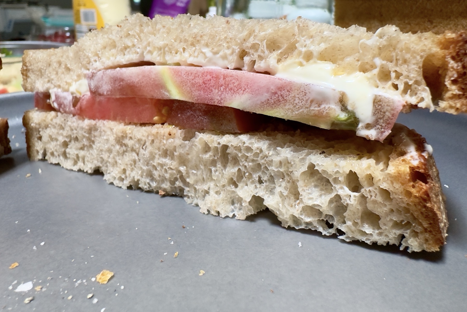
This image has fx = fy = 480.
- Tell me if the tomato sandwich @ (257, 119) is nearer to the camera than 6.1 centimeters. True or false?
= false
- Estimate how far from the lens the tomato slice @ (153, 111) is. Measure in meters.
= 0.139
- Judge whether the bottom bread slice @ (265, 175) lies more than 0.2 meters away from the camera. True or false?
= false
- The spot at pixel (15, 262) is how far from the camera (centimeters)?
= 11.0
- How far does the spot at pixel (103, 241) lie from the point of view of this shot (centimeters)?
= 11.8
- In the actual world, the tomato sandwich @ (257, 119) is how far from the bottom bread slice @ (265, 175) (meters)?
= 0.016
